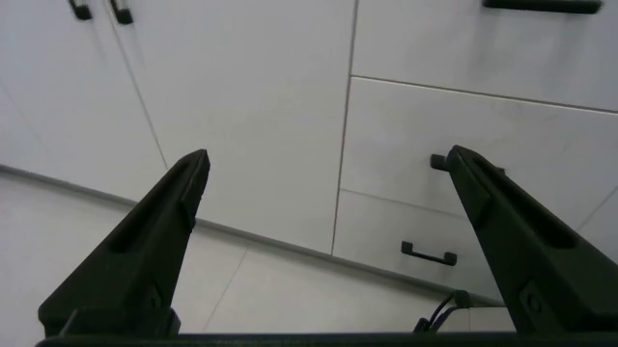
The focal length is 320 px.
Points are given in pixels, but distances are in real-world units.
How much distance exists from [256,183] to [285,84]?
218mm

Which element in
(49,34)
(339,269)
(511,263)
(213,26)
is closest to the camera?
(511,263)

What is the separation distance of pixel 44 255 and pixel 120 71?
60.3cm

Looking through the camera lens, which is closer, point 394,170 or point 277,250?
point 394,170

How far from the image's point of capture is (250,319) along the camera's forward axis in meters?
0.693

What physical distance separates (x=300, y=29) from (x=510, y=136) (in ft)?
1.001

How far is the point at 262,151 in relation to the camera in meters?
0.553

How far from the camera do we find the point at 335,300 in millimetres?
713

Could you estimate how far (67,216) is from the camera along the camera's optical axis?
0.913 meters

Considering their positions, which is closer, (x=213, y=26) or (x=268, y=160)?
(x=213, y=26)

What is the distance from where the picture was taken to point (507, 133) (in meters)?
0.409

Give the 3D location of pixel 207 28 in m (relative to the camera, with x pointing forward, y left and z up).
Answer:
(0.446, 0.143, 0.213)

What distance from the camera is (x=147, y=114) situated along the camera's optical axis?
58.8 centimetres

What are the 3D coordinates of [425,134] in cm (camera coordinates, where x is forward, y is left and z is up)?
(44.3, -16.4, 6.2)

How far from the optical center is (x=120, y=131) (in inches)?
25.32

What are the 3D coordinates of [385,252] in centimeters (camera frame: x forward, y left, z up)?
(61.5, -15.1, -14.2)

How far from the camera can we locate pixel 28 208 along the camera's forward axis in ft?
3.066

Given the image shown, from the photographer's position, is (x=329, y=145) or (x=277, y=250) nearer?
(x=329, y=145)

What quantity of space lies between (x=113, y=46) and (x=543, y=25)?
0.600m

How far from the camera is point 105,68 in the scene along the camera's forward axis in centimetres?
55.3

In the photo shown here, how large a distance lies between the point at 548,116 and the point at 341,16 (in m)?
0.279

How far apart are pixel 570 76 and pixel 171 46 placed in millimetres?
526

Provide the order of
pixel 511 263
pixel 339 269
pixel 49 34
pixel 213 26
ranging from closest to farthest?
pixel 511 263 → pixel 213 26 → pixel 49 34 → pixel 339 269
